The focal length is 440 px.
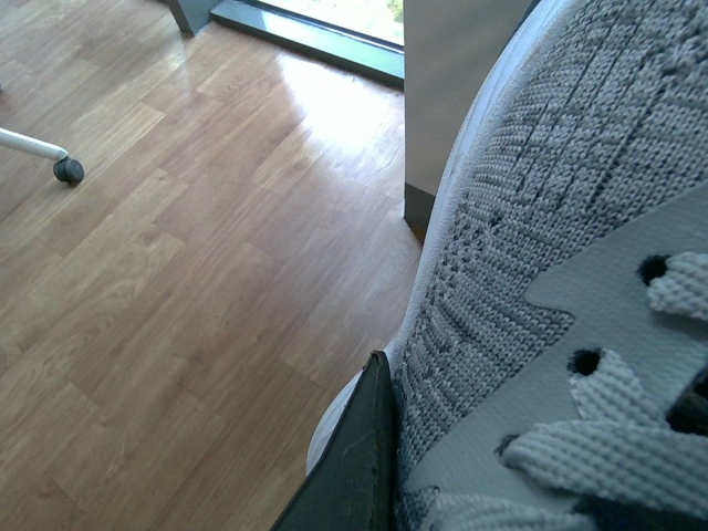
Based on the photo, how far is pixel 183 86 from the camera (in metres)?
1.125

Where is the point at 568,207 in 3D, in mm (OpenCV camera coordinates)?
(32, -10, 66)

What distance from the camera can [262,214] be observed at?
90.2 centimetres

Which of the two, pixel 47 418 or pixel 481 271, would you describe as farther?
pixel 47 418

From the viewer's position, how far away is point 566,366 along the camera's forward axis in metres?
0.061

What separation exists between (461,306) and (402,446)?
26mm

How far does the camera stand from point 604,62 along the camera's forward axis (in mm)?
71

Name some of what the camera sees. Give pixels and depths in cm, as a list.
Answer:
- grey sneaker [553,222]: 6.7 cm
- chair caster [69,168]: 97.1 cm

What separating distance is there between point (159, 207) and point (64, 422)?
44.7 cm

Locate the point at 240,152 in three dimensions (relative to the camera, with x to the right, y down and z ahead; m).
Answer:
(-0.254, -0.268, 0.993)

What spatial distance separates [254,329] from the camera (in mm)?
779

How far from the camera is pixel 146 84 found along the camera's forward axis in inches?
45.10

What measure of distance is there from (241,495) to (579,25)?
716 millimetres

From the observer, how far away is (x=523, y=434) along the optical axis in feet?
0.198

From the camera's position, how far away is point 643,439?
0.052 meters

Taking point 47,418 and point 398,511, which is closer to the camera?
point 398,511

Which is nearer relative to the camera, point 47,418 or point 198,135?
point 47,418

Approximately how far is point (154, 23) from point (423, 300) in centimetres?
151.7
